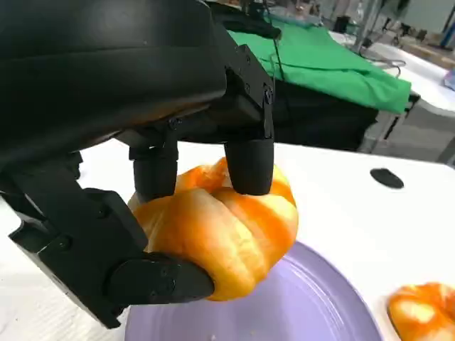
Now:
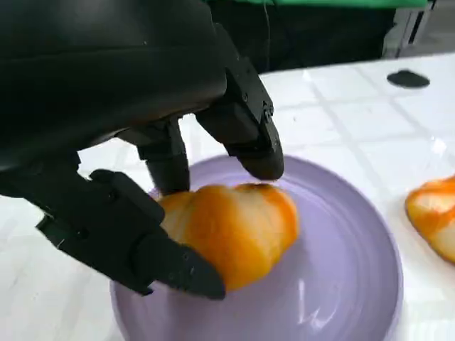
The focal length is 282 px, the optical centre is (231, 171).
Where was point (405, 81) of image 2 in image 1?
[384, 179]
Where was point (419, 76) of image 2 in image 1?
[396, 178]
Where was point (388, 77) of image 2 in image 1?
[371, 172]
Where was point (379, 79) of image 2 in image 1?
[363, 172]
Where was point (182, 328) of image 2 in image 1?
out of view
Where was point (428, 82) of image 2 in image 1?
[403, 185]
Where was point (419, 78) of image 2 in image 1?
[396, 180]
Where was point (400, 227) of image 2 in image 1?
[382, 326]
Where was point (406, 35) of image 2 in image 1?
[383, 132]
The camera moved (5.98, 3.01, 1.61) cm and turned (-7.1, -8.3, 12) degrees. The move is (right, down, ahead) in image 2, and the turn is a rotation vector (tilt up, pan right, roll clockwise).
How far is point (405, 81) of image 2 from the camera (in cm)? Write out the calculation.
Match in image 1: (384, 179)
Lens distortion: small
Corrected for the turn = (384, 179) rotated by (7.1, 8.3, -12) degrees = (438, 103)
Disparity in x = 438 - 405 = 33 px
Pixels from centre = 438 - 231 = 207 px
Depth = (focal length · move right - pixels from centre · move ahead) / disparity = (282 · 5.98 - 207 · 1.61) / 33 = (1686.36 - 333.27) / 33 = 1353.09 / 33 = 41.0 cm
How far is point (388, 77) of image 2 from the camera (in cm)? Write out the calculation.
Match in image 1: (371, 172)
Lens distortion: small
Corrected for the turn = (371, 172) rotated by (7.1, 8.3, -12) degrees = (421, 99)
Disparity in x = 421 - 388 = 33 px
Pixels from centre = 421 - 231 = 190 px
Depth = (focal length · move right - pixels from centre · move ahead) / disparity = (282 · 5.98 - 190 · 1.61) / 33 = (1686.36 - 305.9) / 33 = 1380.46 / 33 = 41.8 cm
